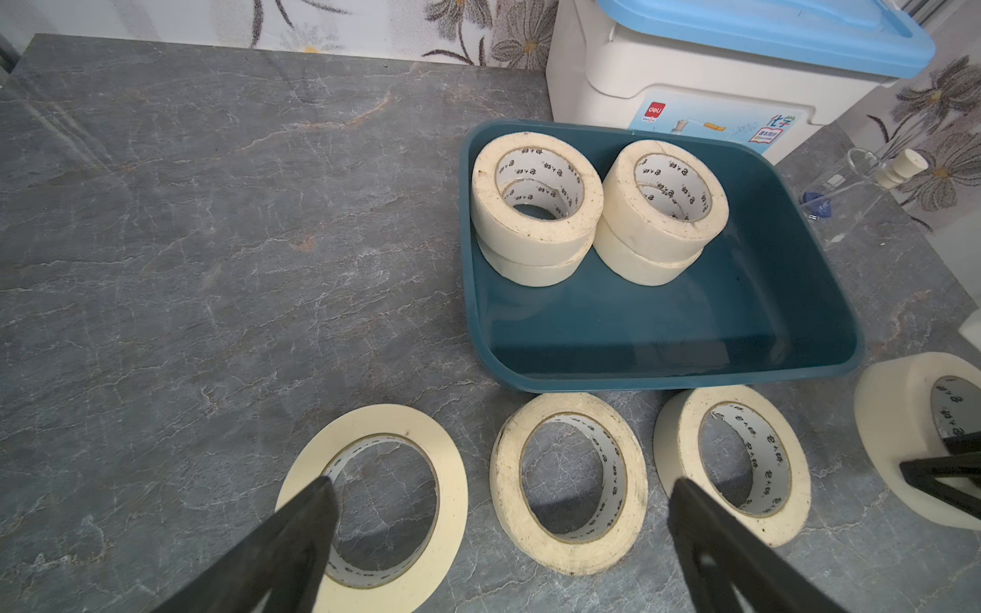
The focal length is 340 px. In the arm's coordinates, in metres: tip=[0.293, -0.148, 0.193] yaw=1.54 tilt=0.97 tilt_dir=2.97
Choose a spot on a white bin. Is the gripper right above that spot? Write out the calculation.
White bin: at (757, 71)
Where the gripper would land: (454, 495)
Offset right in the picture ≈ 0.244 m
Offset up in the picture ≈ 0.317 m
Picture right, in the arm's axes = (cos(yaw), sin(yaw)) = (cos(1.54), sin(1.54)) = (0.031, 1.000)
Picture up, in the arm's axes = (-sin(yaw), cos(yaw)) = (-1.000, 0.031)
Move = offset right × picture right + offset up × picture up = 0.244 × (0.031, 1.000) + 0.317 × (-1.000, 0.031) = (-0.309, 0.254) m
Target = tip + move = (0.293, -0.148) + (-0.309, 0.254) = (-0.016, 0.106) m
Distance to move = √((-0.309)² + 0.254²) = 0.400 m
Lined up (within 0.02 m)? 0.400 ≥ 0.02, so no
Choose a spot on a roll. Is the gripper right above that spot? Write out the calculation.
Roll: at (584, 552)
Where the gripper would land: (454, 495)
Offset right in the picture ≈ 0.086 m
Offset up in the picture ≈ -0.031 m
Picture right, in the arm's axes = (cos(yaw), sin(yaw)) = (cos(1.54), sin(1.54)) = (0.031, 1.000)
Picture up, in the arm's axes = (-sin(yaw), cos(yaw)) = (-1.000, 0.031)
Move = offset right × picture right + offset up × picture up = 0.086 × (0.031, 1.000) + (-0.031) × (-1.000, 0.031) = (0.034, 0.085) m
Target = tip + move = (0.293, -0.148) + (0.034, 0.085) = (0.327, -0.063) m
Distance to move = √(0.034² + 0.085²) = 0.092 m
Lined up (within 0.02 m)? 0.092 ≥ 0.02, so no
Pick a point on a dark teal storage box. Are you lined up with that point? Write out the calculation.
Dark teal storage box: at (754, 317)
Where the gripper would land: (454, 495)
Offset right in the picture ≈ 0.317 m
Offset up in the picture ≈ 0.159 m
Picture right, in the arm's axes = (cos(yaw), sin(yaw)) = (cos(1.54), sin(1.54)) = (0.031, 1.000)
Picture up, in the arm's axes = (-sin(yaw), cos(yaw)) = (-1.000, 0.031)
Move = offset right × picture right + offset up × picture up = 0.317 × (0.031, 1.000) + 0.159 × (-1.000, 0.031) = (-0.149, 0.322) m
Target = tip + move = (0.293, -0.148) + (-0.149, 0.322) = (0.144, 0.174) m
Distance to move = √((-0.149)² + 0.322²) = 0.355 m
Lined up (within 0.02 m)? 0.355 ≥ 0.02, so no
